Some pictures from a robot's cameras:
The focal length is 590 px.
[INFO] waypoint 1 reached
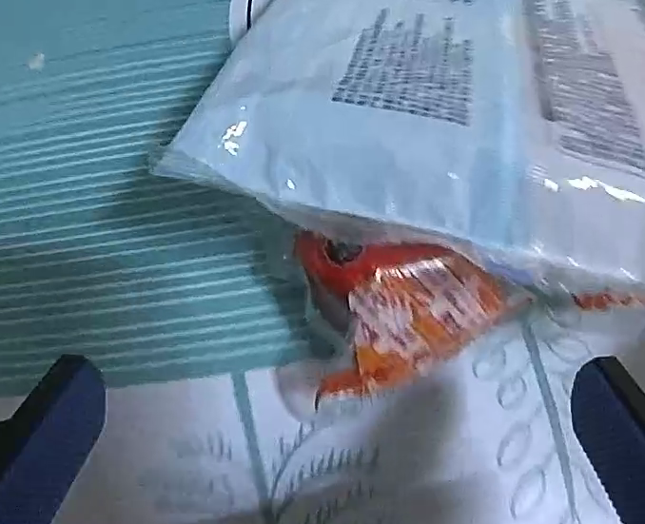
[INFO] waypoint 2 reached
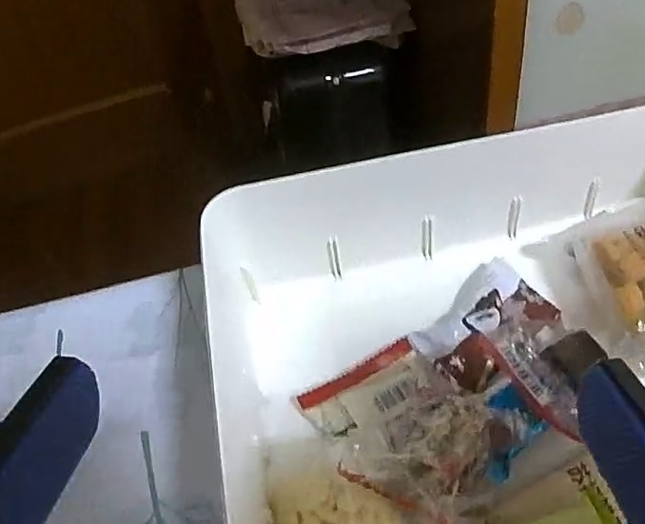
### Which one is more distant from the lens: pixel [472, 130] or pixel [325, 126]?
pixel [325, 126]

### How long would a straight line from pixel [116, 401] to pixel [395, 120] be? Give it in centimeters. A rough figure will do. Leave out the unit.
88

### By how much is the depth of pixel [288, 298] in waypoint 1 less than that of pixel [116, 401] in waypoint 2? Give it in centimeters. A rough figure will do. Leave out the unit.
17

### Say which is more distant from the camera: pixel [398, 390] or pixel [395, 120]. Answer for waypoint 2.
pixel [395, 120]

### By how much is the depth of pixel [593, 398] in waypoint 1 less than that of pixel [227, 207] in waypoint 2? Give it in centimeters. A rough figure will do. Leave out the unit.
21

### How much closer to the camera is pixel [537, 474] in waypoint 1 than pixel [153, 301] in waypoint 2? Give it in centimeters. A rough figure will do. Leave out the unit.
23

